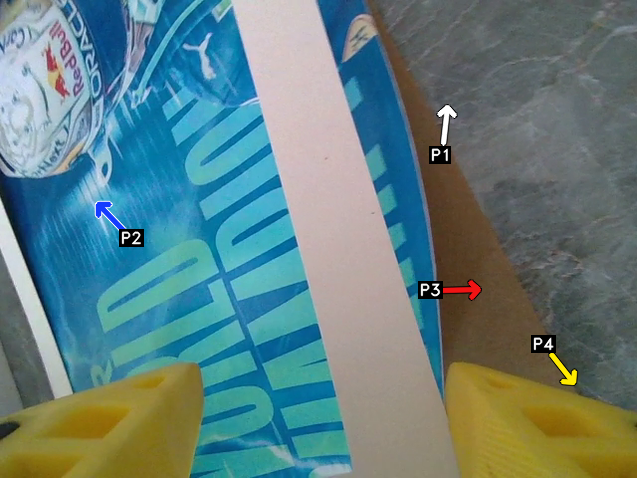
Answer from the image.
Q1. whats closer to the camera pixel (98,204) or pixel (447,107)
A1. pixel (447,107)

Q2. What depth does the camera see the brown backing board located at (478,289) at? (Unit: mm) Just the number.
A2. 144

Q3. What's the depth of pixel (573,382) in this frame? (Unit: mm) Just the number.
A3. 133

